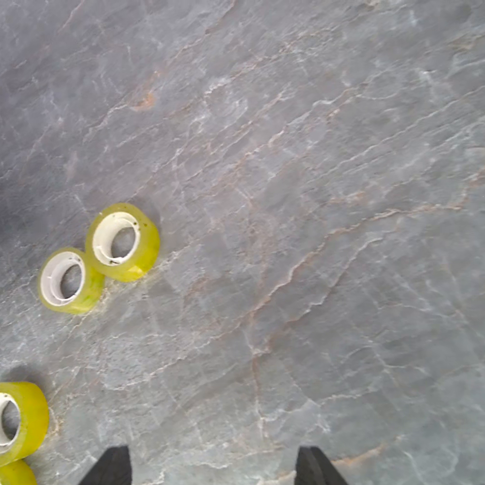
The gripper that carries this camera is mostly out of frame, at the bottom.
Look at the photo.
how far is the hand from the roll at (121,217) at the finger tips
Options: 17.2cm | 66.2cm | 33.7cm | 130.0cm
17.2cm
